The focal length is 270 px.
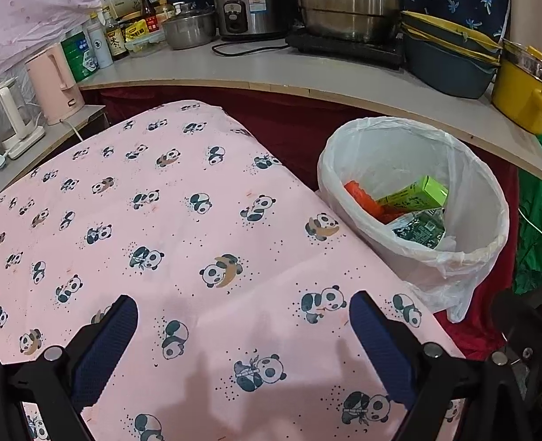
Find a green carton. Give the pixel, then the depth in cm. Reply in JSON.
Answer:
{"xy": [418, 192], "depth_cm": 31.0}

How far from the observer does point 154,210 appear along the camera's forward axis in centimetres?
28.6

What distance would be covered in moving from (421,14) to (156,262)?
0.734 metres

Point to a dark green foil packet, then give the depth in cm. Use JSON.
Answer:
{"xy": [418, 230], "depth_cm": 34.7}

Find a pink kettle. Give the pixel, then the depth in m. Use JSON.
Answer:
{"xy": [53, 84], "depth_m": 0.534}

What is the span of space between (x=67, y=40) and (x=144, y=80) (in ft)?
1.587

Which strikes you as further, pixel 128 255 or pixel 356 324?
pixel 128 255

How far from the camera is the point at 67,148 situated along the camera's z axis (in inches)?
22.16

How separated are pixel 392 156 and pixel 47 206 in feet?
1.775

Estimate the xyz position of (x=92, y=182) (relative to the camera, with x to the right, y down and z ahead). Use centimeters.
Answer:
(-26.0, -5.6, 33.3)

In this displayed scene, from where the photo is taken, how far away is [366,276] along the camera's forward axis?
21.6 cm

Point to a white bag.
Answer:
(475,212)

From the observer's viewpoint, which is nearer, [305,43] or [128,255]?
[128,255]

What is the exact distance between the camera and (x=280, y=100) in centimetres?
47.2

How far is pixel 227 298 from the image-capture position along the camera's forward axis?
0.696 feet

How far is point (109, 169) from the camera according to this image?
34.7cm

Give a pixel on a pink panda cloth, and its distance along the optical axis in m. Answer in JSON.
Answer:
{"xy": [153, 239], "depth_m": 0.258}

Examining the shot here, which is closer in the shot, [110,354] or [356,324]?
[110,354]

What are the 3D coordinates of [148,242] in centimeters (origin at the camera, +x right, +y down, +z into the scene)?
(-12.4, 2.3, 25.5)

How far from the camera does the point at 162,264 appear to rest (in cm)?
23.7

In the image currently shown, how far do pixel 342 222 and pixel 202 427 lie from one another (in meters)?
0.218

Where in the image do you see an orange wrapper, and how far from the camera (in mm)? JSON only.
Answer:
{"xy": [367, 199], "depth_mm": 374}

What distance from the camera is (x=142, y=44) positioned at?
27.96 inches
